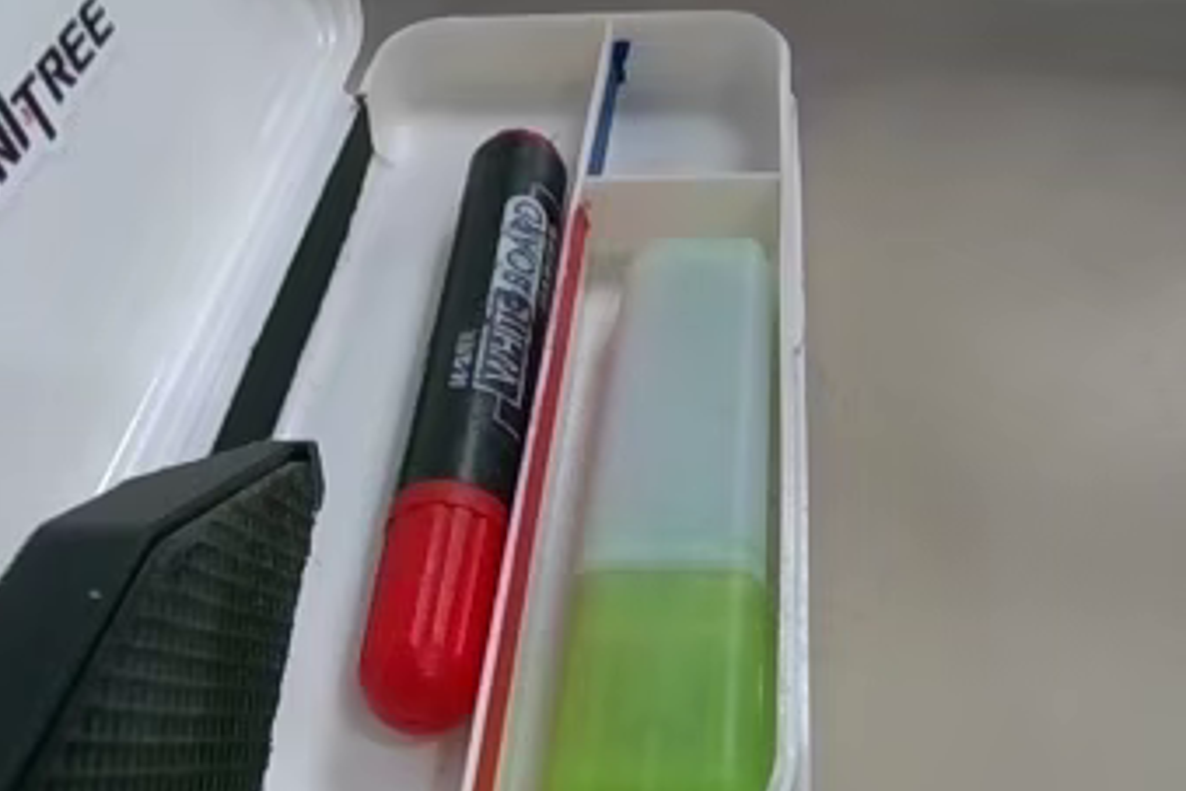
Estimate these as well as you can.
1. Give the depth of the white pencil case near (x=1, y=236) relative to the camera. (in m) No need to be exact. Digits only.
0.17
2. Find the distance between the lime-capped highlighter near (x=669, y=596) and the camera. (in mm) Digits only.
164
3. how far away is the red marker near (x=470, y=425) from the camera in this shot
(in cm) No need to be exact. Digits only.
19
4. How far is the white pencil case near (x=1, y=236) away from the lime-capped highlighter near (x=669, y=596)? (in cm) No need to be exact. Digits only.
9
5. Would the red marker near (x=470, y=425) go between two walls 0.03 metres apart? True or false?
true
